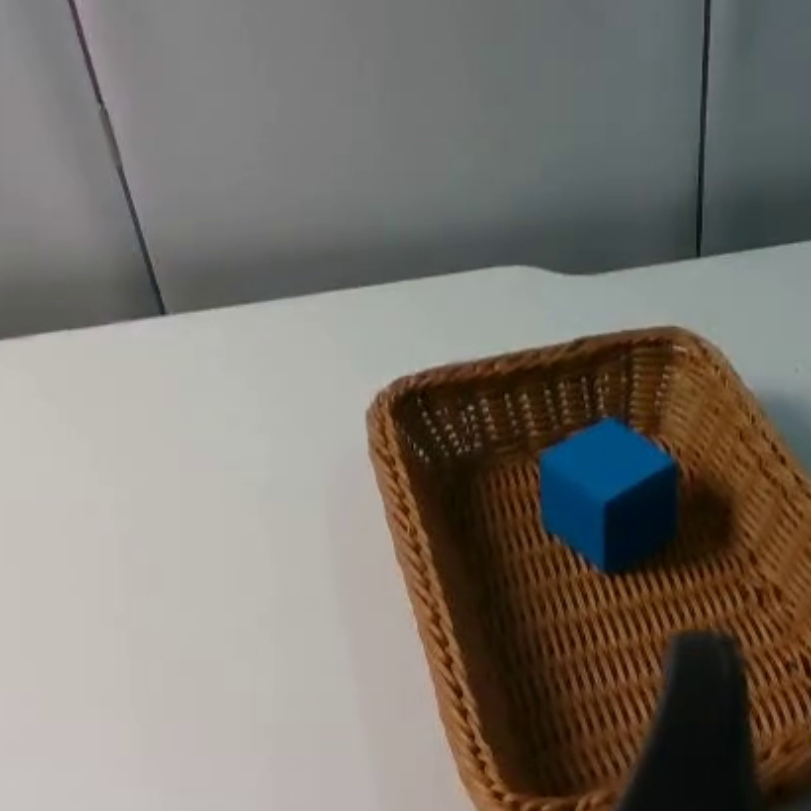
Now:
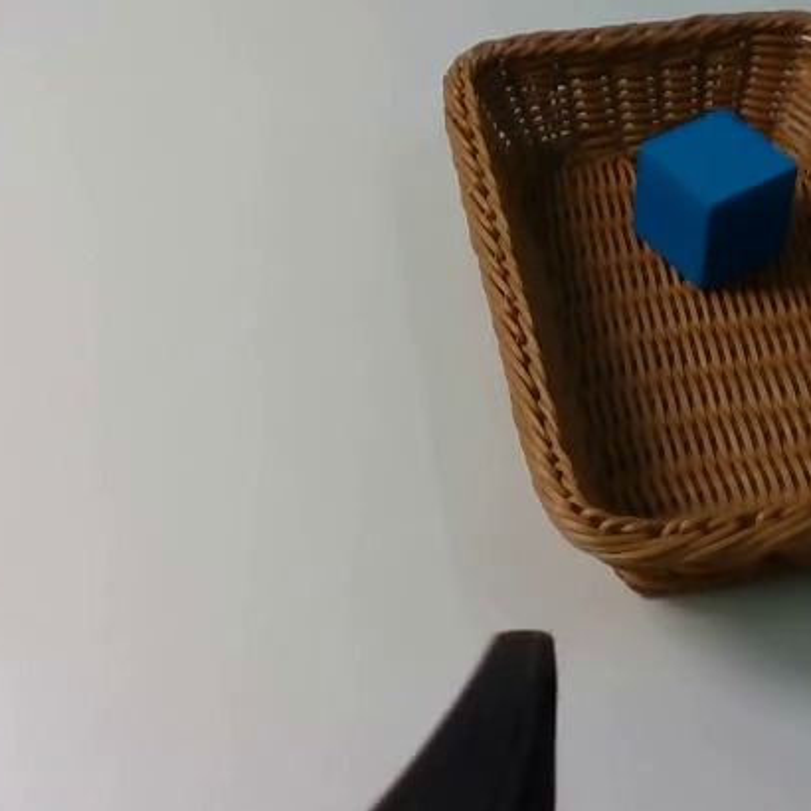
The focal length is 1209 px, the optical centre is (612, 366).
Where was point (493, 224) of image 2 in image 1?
[414, 539]
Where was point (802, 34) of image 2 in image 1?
[673, 345]
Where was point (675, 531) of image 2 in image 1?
[587, 807]
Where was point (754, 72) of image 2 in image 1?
[636, 378]
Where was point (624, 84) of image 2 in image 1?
[525, 399]
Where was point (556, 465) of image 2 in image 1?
[479, 756]
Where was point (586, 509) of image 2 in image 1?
[507, 795]
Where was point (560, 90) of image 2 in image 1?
[470, 409]
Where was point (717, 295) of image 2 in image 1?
[620, 577]
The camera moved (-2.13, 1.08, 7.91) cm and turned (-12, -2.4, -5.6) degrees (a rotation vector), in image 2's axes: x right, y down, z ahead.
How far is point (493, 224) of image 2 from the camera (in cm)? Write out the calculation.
Same point in image 1: (414, 539)
Lens distortion: small
With the camera's turn undone = (414, 539) rotated by (12, 2.4, 5.6) degrees = (463, 267)
Shift in y = 267 - 224 = 43 px
Pixels from centre = 267 - 366 = -99 px
Depth = (focal length · move down - pixels from centre · move ahead) / shift = (1209 · 1.08 - (-99) · 7.91) / 43 = (1305.72 - (-783.09)) / 43 = 2088.81 / 43 = 48.6 cm
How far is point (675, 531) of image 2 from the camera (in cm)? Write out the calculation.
Same point in image 1: (587, 807)
Lens distortion: small
With the camera's turn undone = (587, 807) rotated by (12, 2.4, 5.6) degrees = (609, 535)
Shift in x = 609 - 675 = -66 px
Pixels from centre = 609 - 612 = -3 px
Depth = (focal length · move right - pixels from centre · move ahead) / shift = (1209 · (-2.13) - (-3) · 7.91) / (-66) = (-2575.17 - (-23.73)) / (-66) = -2551.44 / (-66) = 38.7 cm
